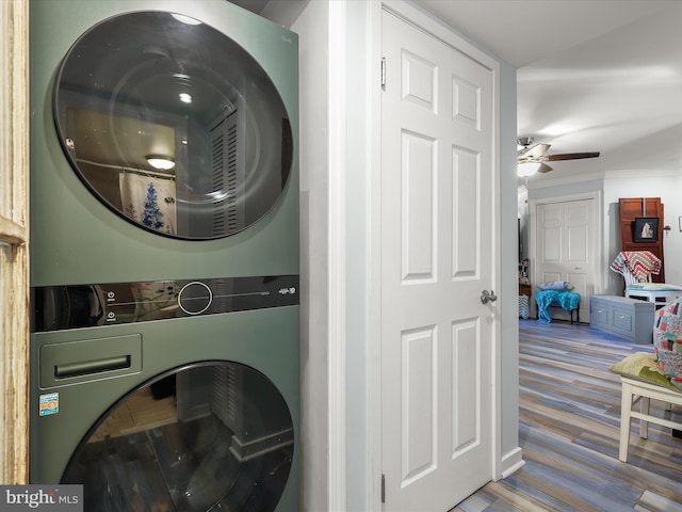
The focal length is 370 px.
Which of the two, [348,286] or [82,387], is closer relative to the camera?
[82,387]

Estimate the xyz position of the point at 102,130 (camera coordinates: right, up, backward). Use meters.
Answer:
(-0.52, 0.27, -0.80)

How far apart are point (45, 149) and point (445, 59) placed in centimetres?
148

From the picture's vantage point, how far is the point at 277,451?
106 centimetres

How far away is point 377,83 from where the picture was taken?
1.33 m

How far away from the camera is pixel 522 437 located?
2.32m

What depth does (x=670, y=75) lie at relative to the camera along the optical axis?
2797 mm

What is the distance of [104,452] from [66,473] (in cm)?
7

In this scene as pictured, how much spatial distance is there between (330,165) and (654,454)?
250 cm

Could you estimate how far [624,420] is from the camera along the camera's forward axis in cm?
205

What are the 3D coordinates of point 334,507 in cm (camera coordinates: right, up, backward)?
(-2, -82, -121)

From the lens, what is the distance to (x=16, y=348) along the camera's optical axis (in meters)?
0.63

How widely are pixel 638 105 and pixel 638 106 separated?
0.03m

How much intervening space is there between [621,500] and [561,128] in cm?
358

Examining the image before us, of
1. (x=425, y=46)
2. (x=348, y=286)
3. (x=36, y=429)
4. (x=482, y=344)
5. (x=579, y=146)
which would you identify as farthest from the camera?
(x=579, y=146)

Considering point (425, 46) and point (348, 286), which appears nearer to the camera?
point (348, 286)

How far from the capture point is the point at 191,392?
0.93m

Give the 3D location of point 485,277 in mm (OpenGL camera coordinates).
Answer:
(705, -107, -1797)

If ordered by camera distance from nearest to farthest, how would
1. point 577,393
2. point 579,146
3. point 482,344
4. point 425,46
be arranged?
point 425,46 → point 482,344 → point 577,393 → point 579,146

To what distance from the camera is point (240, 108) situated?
100cm

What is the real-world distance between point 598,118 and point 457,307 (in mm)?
3333

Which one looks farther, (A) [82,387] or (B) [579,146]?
(B) [579,146]

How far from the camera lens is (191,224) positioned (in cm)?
92
